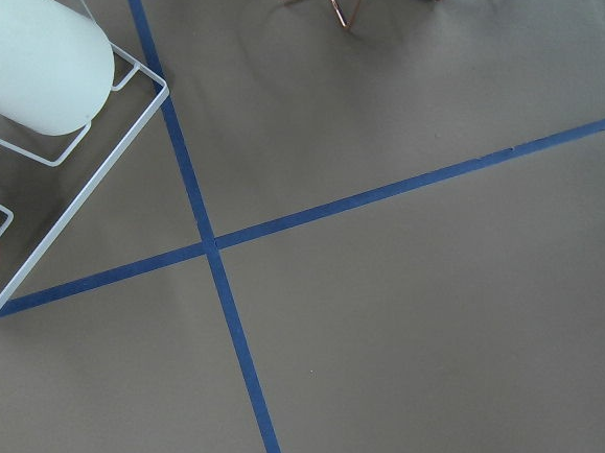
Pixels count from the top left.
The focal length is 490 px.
Please tell me whether pixel (42, 285) or pixel (535, 144) is farther from the camera. Tell me briefly. Answer: Pixel (535, 144), by depth.
From this vantage point, how far off is pixel (473, 26)? Roughly is fine. Tell me briefly. Answer: 0.43 m, roughly.
Tell me the distance between pixel (42, 285) and pixel (559, 42). Roughly is fine. Tell me briefly. Answer: Straight line: 0.48 m.
Out of pixel (559, 42) and pixel (55, 341), which is closer in? Tell me briefly. Answer: Should be pixel (55, 341).
